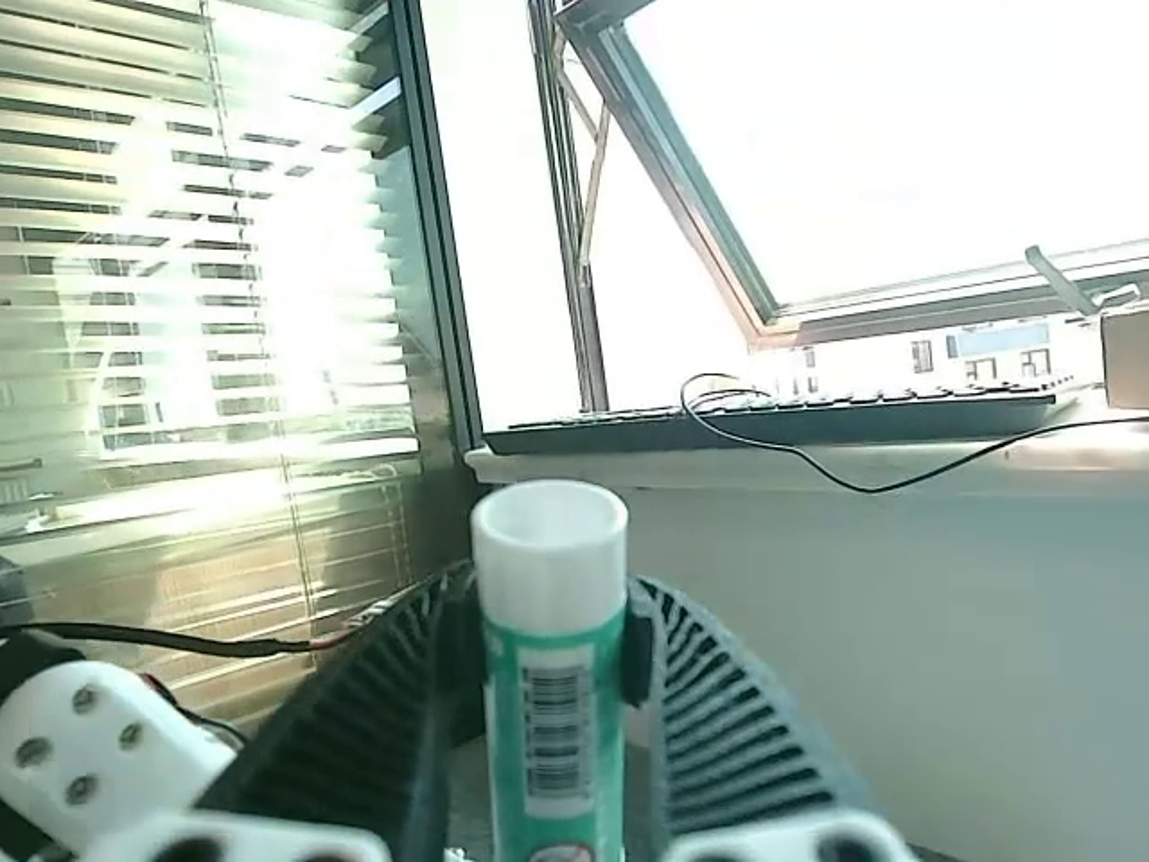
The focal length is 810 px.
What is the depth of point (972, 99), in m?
0.801
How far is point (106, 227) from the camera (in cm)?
65.1
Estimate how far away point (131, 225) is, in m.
0.664
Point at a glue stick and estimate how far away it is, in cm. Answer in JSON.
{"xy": [552, 672], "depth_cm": 11.0}
